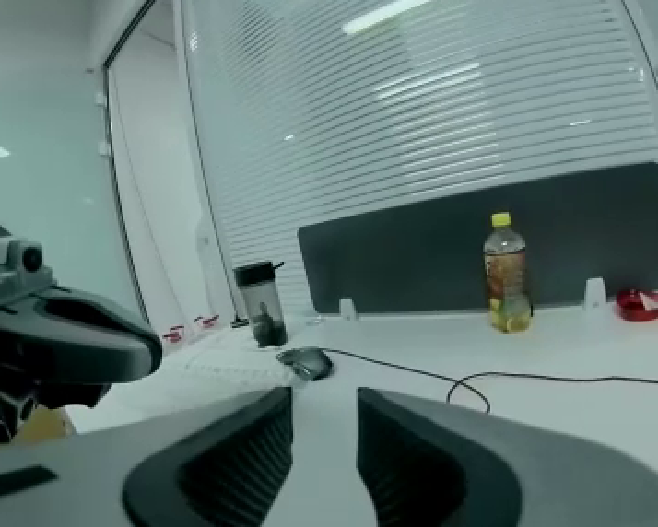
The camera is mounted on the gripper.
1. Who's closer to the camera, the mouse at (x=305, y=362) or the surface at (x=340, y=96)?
the mouse at (x=305, y=362)
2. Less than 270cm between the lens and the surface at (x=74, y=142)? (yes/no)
yes
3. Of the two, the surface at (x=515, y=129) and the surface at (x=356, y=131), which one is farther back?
the surface at (x=356, y=131)
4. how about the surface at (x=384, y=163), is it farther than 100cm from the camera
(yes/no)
no
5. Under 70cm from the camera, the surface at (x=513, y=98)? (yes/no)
yes
